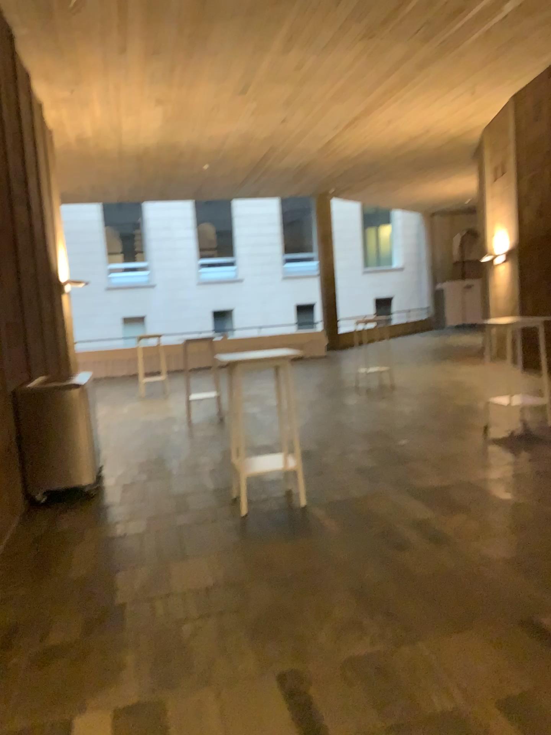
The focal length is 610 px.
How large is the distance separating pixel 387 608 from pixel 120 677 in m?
1.30

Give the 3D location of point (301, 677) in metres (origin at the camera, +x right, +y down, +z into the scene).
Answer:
(0.11, 1.31, 2.52)

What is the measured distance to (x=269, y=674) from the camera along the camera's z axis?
256cm

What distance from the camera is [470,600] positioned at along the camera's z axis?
3057 millimetres

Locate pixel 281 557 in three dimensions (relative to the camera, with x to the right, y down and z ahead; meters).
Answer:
(0.04, 1.22, 3.78)

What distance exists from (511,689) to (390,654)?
0.50 m

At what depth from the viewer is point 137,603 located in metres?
3.30

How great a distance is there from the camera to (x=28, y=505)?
4996mm

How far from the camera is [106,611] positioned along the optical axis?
3234 mm

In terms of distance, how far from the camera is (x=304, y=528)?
4234 millimetres

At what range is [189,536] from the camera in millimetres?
4223

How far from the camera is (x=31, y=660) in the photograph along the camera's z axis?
284cm

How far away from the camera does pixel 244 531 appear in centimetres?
426

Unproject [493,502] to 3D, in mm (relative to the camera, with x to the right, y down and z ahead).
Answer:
(1576, 1027, 4406)
